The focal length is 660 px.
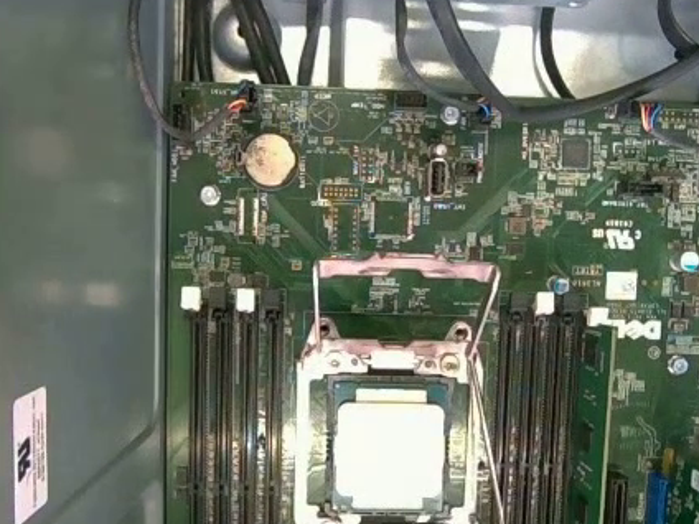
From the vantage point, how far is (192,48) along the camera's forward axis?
0.909ft

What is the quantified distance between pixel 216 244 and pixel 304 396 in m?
0.07

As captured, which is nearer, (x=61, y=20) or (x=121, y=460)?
(x=61, y=20)

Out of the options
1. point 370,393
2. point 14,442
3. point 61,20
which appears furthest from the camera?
point 370,393

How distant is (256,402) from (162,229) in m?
0.08

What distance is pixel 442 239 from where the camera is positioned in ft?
0.87

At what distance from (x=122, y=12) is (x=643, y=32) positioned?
0.21 m

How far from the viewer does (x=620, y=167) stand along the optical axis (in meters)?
0.27

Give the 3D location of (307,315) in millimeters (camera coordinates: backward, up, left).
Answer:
(-266, -22, 17)

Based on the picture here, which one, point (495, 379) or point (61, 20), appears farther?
point (495, 379)

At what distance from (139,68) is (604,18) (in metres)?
0.19

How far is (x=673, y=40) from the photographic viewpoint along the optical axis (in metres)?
0.25

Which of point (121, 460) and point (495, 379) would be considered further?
point (495, 379)

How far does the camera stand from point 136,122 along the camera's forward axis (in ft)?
0.76

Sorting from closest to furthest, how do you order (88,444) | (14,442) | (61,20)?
1. (14,442)
2. (61,20)
3. (88,444)

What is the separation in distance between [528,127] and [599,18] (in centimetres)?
6.0

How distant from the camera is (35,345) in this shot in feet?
0.52

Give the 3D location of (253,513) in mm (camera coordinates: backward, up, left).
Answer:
(-265, -104, 40)

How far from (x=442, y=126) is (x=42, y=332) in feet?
0.56

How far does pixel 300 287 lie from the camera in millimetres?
266

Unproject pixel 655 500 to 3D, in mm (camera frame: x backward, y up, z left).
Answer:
(-262, -100, -128)

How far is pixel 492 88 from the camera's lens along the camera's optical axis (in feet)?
0.74

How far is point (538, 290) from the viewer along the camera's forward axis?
267 mm
